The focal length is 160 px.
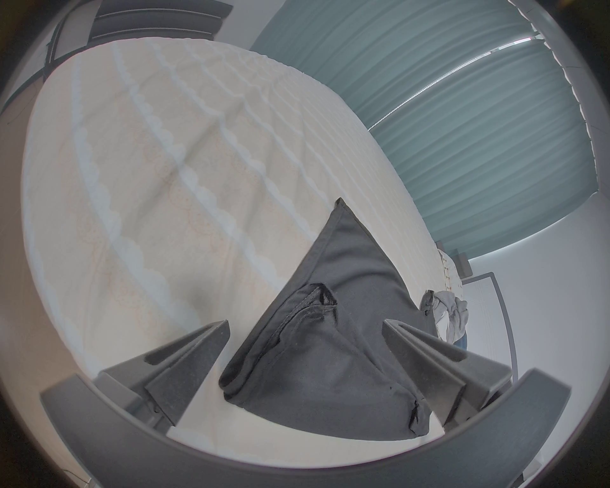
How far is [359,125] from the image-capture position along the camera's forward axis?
78.3 cm

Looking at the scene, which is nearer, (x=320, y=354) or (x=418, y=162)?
(x=320, y=354)

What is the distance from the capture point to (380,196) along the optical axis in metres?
0.47

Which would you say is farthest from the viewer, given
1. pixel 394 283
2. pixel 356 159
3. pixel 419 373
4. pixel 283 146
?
pixel 356 159

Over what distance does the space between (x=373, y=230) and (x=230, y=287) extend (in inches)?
11.89

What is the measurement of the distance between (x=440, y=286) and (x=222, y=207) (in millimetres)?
1078

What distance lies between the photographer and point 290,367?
0.403ft

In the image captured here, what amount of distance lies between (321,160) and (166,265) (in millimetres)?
296

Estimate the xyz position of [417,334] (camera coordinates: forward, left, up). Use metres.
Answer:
(0.065, -0.056, -0.044)

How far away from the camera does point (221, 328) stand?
8.2 centimetres

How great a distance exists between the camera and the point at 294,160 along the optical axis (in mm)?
235

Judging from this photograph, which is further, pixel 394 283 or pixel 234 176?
pixel 394 283

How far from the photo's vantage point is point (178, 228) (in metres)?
0.11

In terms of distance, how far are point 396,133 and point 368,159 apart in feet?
3.21

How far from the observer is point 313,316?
0.518ft

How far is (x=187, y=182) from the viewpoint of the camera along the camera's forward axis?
0.401 ft

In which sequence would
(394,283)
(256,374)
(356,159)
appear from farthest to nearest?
(356,159) > (394,283) > (256,374)

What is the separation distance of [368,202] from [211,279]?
0.36 meters

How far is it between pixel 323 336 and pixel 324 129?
0.45m

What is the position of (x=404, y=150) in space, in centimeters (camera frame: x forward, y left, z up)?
(114.9, -84.8, 80.1)

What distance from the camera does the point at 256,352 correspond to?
0.361 ft

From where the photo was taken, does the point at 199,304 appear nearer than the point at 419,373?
No

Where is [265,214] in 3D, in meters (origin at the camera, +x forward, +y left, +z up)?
(0.170, 0.041, 0.032)
